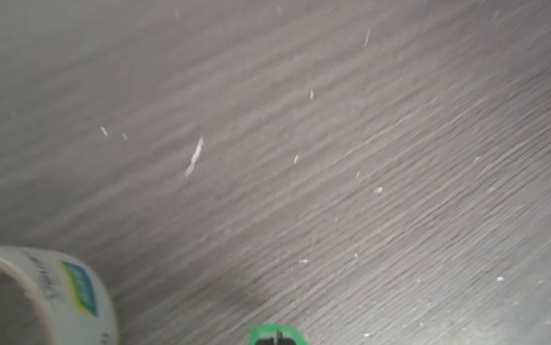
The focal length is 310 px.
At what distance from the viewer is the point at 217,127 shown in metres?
0.192

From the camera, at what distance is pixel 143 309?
0.161 m

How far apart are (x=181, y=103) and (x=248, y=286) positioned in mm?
111

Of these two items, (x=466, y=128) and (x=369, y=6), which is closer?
(x=466, y=128)

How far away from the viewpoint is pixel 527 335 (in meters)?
0.173

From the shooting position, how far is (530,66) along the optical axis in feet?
0.728

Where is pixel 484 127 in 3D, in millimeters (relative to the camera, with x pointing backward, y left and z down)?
(-206, -137, -27)

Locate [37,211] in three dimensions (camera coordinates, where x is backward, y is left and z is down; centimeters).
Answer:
(-17.0, 13.3, 2.0)

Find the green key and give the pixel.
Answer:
(266, 331)

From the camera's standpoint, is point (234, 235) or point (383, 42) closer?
point (234, 235)

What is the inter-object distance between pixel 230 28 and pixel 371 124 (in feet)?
0.363

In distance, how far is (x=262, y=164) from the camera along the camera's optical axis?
0.615ft

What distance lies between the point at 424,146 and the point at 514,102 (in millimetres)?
74

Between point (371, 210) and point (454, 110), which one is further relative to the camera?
point (454, 110)

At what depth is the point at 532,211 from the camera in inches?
7.60

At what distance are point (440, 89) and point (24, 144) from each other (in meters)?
0.262

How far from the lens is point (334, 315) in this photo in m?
0.168

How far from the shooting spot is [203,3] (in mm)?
215
